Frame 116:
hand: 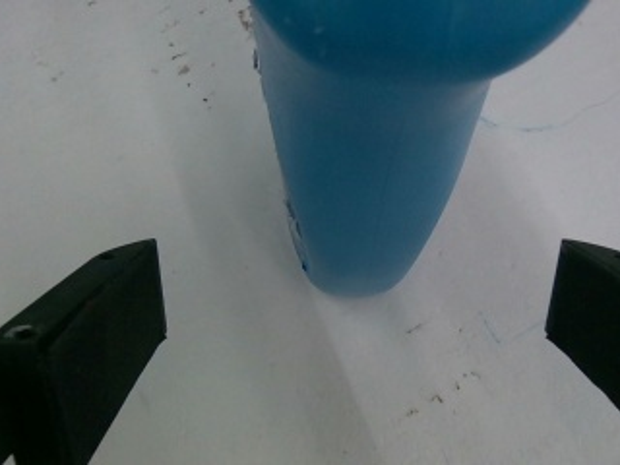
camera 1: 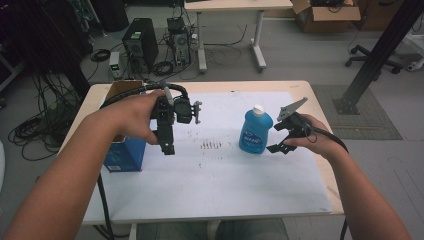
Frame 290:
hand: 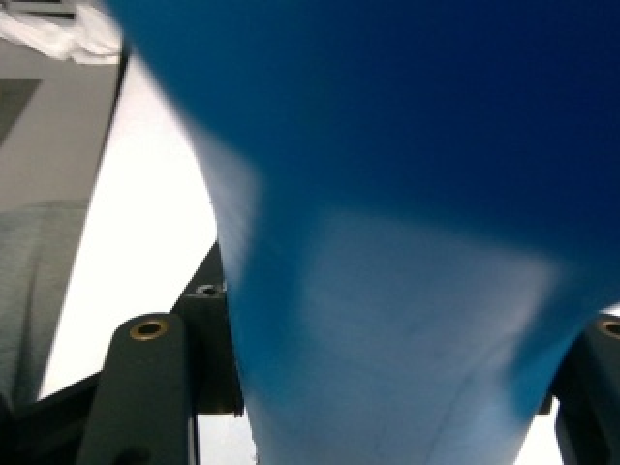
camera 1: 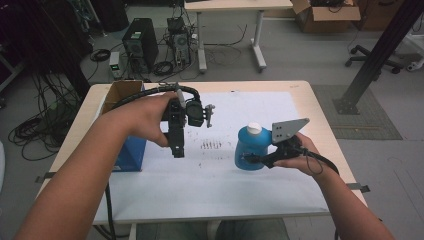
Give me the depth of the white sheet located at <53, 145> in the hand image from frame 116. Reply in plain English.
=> Looking through the camera, the white sheet located at <53, 145> in the hand image from frame 116 is about 209 millimeters away.
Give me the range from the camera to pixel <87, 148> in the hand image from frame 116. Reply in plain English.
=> Pixel <87, 148> in the hand image from frame 116 sits 207 millimeters from the camera.
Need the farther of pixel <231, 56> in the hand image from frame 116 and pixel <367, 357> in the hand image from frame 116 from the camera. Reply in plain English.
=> Comparing pixel <367, 357> in the hand image from frame 116 and pixel <231, 56> in the hand image from frame 116, the more distant object is pixel <231, 56> in the hand image from frame 116.
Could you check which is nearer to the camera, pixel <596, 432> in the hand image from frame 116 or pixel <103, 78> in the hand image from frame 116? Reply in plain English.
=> In the depth comparison of pixel <596, 432> in the hand image from frame 116 and pixel <103, 78> in the hand image from frame 116, the closer one is pixel <596, 432> in the hand image from frame 116.
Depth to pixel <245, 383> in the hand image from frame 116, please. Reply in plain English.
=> The distance from the camera to pixel <245, 383> in the hand image from frame 116 is 168 millimeters.
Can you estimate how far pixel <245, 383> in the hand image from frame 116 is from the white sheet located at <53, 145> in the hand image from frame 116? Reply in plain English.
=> Measured point to point, the white sheet located at <53, 145> in the hand image from frame 116 and pixel <245, 383> in the hand image from frame 116 are 149 millimeters apart.
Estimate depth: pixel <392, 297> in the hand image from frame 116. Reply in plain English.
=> The camera sees pixel <392, 297> in the hand image from frame 116 at a depth of 176 millimeters.
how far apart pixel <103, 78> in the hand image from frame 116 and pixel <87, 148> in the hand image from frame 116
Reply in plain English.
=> As the crow flies, pixel <103, 78> in the hand image from frame 116 to pixel <87, 148> in the hand image from frame 116 is 41 millimeters.
